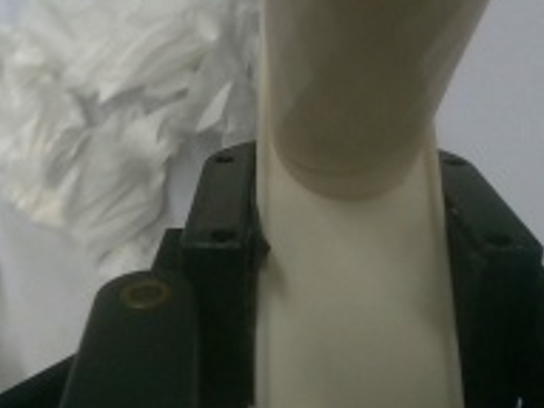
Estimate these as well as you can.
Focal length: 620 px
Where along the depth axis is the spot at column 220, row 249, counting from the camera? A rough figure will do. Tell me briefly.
About 8 cm.

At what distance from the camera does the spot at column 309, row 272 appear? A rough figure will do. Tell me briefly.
Depth: 9 cm.

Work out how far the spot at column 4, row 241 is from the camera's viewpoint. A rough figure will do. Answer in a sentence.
I'd say 16 cm.

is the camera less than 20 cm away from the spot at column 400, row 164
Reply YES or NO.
YES

